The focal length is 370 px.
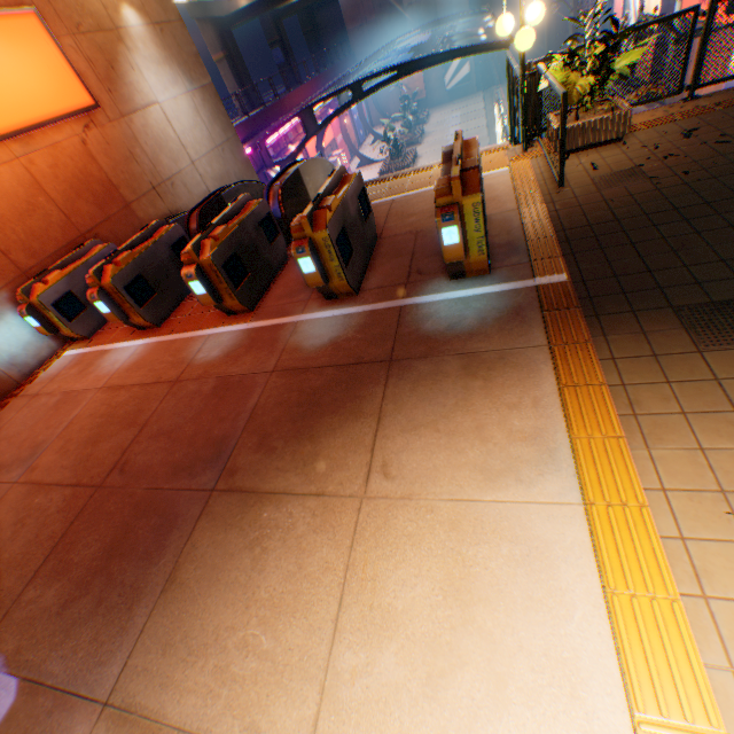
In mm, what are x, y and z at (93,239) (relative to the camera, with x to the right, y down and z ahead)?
(-5820, -2721, 7809)

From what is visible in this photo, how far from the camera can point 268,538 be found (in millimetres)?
2865

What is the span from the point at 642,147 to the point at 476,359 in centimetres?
501

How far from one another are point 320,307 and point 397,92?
4764cm

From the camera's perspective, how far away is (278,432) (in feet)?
12.0

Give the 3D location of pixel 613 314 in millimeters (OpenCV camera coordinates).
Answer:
(2286, -485, 3410)

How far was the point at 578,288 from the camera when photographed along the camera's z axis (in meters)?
3.81

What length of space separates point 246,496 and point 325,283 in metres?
2.70

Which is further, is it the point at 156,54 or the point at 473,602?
the point at 156,54

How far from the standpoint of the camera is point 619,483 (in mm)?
2359

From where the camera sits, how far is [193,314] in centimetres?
630

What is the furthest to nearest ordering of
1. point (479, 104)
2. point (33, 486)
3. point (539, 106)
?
point (479, 104) > point (539, 106) > point (33, 486)

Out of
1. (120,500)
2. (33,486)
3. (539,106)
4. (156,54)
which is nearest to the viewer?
(120,500)

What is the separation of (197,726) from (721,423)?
12.4ft

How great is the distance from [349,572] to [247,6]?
4391cm

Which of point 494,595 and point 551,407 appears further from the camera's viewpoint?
point 551,407

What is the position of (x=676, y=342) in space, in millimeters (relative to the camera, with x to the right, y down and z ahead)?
(2522, -201, 2994)

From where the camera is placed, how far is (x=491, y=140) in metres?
27.6

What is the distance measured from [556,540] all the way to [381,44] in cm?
5092

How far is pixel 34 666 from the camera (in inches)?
107

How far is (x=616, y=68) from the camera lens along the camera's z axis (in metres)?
5.74

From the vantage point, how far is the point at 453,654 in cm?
202

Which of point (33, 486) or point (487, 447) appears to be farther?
point (33, 486)
